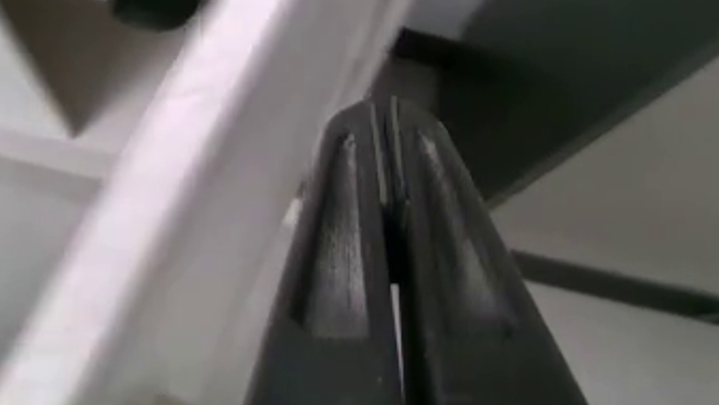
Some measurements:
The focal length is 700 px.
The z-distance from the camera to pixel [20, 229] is 89.9 centimeters.
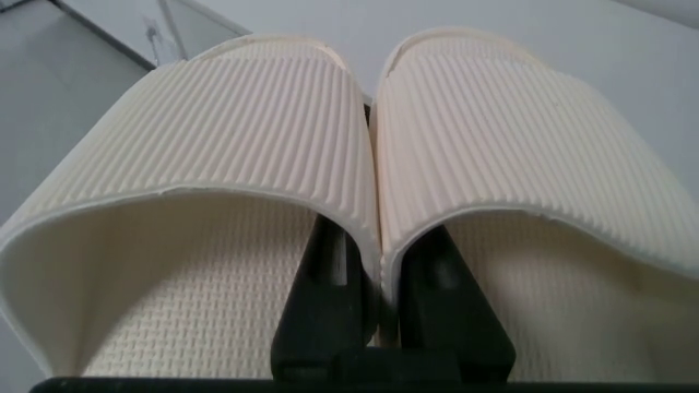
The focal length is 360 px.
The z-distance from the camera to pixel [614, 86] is 42.7 centimeters.
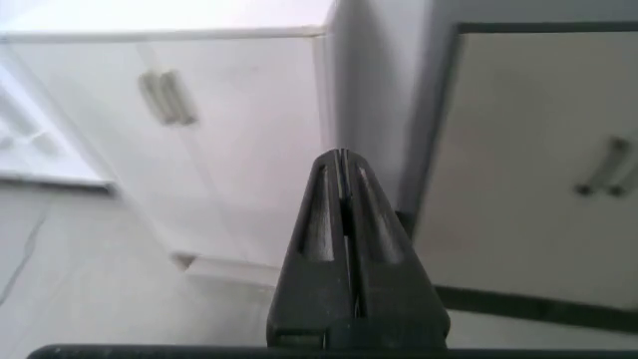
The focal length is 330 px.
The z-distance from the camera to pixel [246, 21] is 46.1 centimeters.
